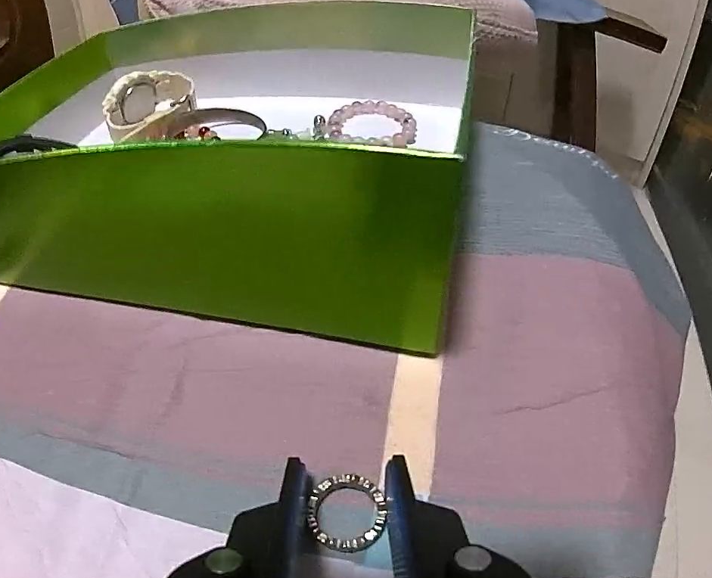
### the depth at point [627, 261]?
0.180 m

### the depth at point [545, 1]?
0.610 m

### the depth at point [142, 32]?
0.281 m

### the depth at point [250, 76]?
0.295 m

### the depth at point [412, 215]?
0.114 m

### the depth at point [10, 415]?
0.136 m

